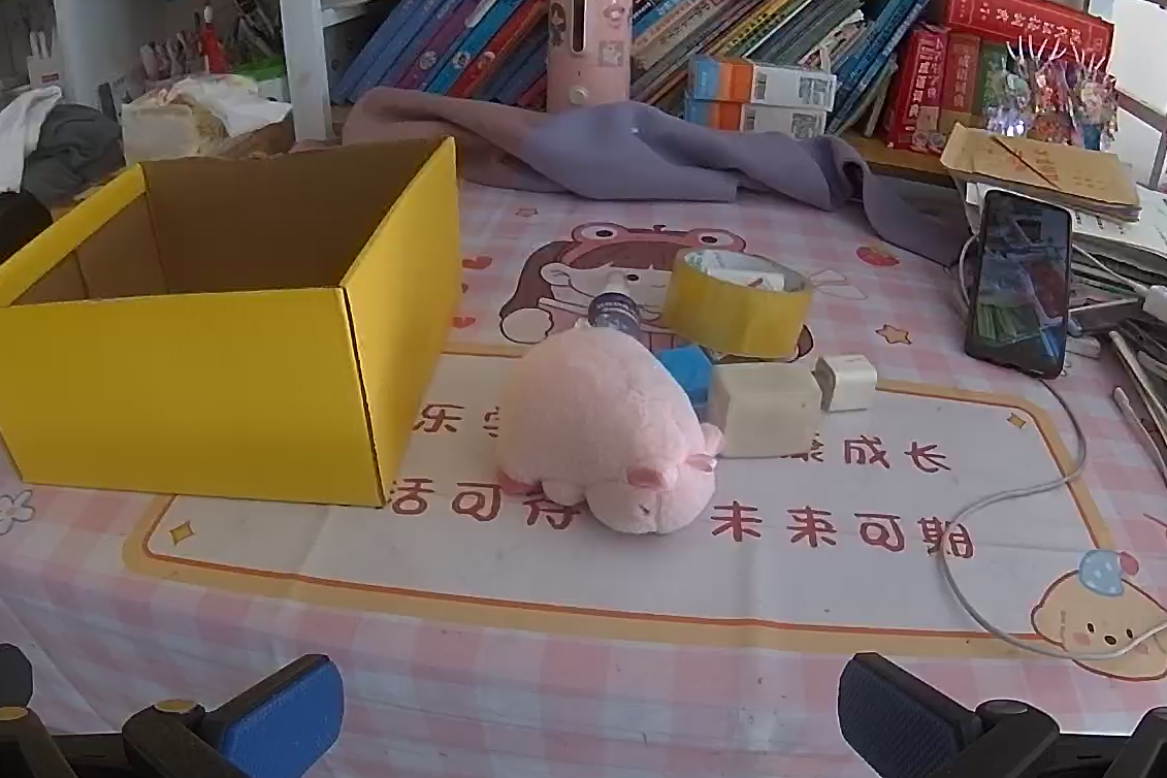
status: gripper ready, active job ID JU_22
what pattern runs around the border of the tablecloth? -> pink and white checks
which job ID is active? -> JU_22
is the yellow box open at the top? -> Yes, the yellow box is open at the top.
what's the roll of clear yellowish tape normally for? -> It's used for sealing boxes and sticking things together.
